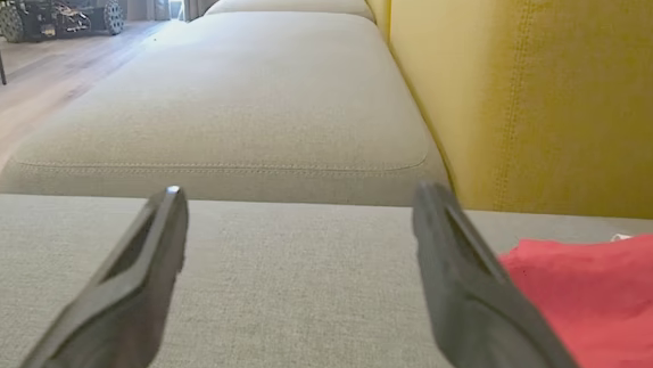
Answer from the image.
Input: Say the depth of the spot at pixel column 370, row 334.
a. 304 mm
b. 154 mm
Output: a
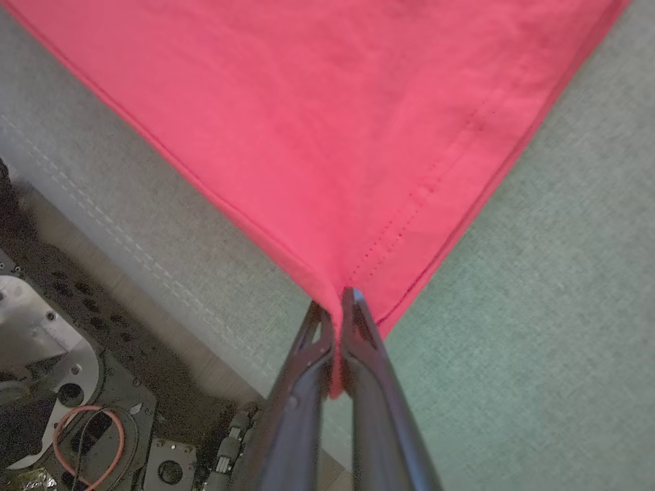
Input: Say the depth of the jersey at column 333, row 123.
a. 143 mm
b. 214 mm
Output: a
